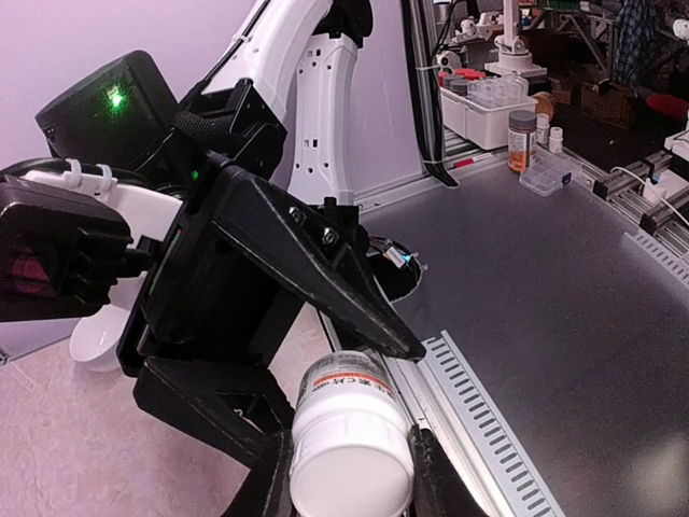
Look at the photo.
**How much distance separates the camera from point (47, 166) in cm?**
8.8

**Does the camera see point (603, 156) at a greater distance than point (211, 82)? True or false?**
True

**Please give distance of point (47, 166) from point (411, 66). Measure in cm.**
58.9

**If I'm looking through this camera, how far away is point (277, 479) in cm?**
6.9

**Point (43, 223) is how far from the camera in cm?**
7.3

**I want the one farther from the camera, point (411, 66) or point (138, 486).**
point (411, 66)

**Point (138, 486) and point (603, 156): distance in cm?**
270.3

